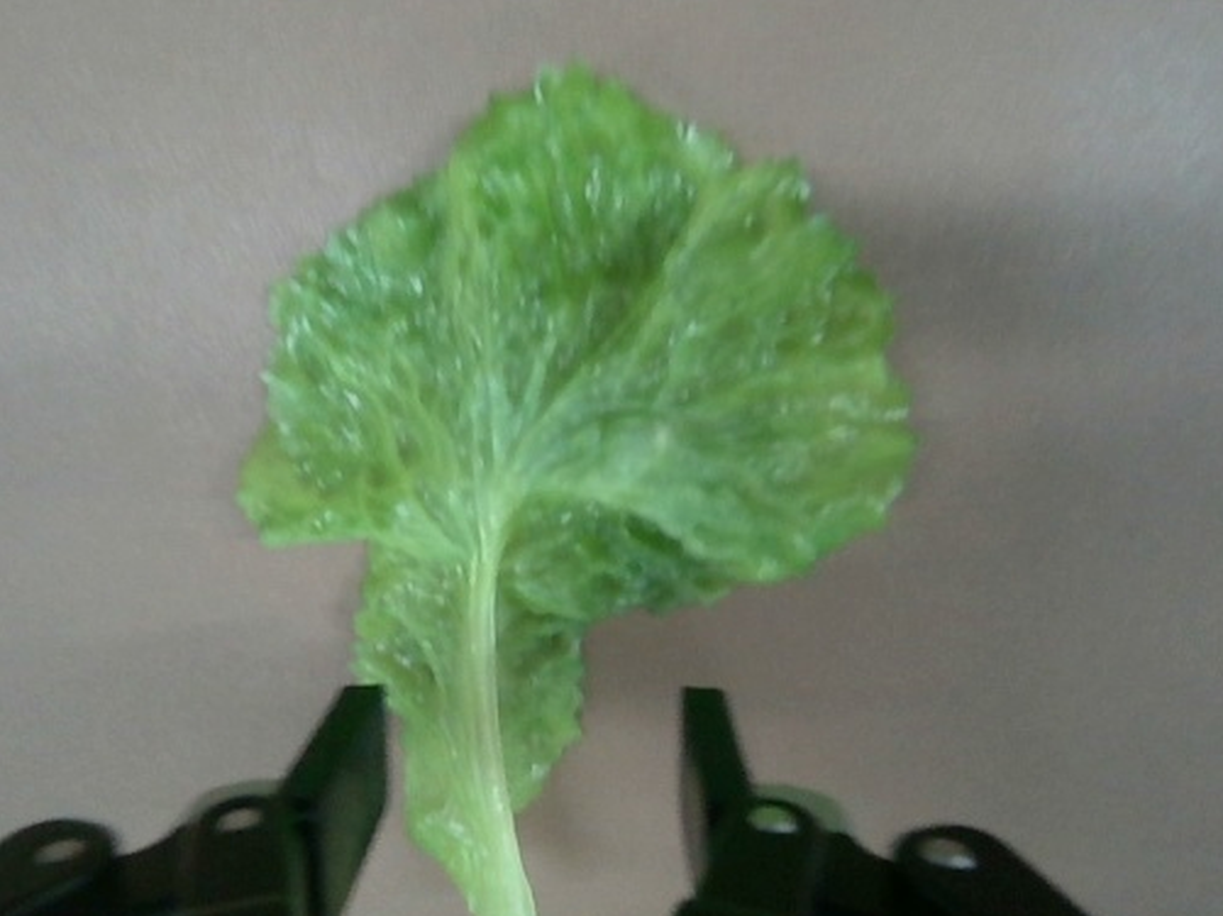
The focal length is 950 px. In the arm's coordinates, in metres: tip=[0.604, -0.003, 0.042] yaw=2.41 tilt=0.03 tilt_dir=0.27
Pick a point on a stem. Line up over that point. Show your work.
Stem: pixel (482, 795)
Going straight down, the gripper lands at: (544, 679)
Offset right in the picture ≈ -0.012 m
Offset up in the picture ≈ -0.019 m
Picture right, in the arm's axes = (cos(yaw), sin(yaw)) = (cos(2.41), sin(2.41)) = (-0.744, 0.668)
Picture up, in the arm's axes = (-sin(yaw), cos(yaw)) = (-0.668, -0.744)
Move = offset right × picture right + offset up × picture up = -0.012 × (-0.744, 0.668) + (-0.019) × (-0.668, -0.744) = (0.022, 0.006) m
Goal = tip + move = (0.604, -0.003) + (0.022, 0.006) = (0.626, 0.003) m
Length of the move = √(0.022² + 0.006²) = 0.023 m
Lined up to begin with (within 0.02 m)? 0.023 ≥ 0.02, so no
